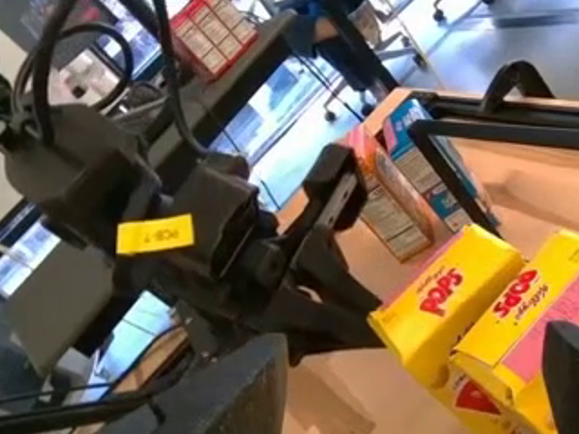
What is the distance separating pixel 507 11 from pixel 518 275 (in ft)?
10.768

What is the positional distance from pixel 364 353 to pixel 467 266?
0.303m

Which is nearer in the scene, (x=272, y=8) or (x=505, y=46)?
(x=505, y=46)

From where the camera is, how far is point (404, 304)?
10.82 inches

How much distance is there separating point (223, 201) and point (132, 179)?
0.060 m

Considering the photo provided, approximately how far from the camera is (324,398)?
541 millimetres

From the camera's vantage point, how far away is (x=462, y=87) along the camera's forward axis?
289.9 centimetres

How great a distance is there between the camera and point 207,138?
1.116m

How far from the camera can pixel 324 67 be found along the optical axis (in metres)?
3.589

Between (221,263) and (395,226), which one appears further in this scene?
(395,226)

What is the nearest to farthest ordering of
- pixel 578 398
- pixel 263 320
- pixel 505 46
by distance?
pixel 578 398
pixel 263 320
pixel 505 46

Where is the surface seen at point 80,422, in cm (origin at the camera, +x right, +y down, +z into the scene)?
(-23.8, 23.7, 69.6)

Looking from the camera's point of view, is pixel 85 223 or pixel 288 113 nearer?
pixel 85 223

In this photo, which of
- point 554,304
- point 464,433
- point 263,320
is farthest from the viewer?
point 464,433

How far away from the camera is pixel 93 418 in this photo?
0.702 meters

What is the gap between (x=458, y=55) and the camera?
3.180 m

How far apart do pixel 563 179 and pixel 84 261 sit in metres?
1.014

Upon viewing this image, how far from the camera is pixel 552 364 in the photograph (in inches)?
3.74

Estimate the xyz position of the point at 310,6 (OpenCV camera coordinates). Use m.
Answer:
(0.112, -1.037, 2.960)

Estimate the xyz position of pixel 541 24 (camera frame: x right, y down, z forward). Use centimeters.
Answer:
(122.9, -93.9, 277.6)

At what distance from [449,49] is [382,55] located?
0.402 m

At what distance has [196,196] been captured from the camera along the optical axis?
1.019 feet

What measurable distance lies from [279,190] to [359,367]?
284.8 cm
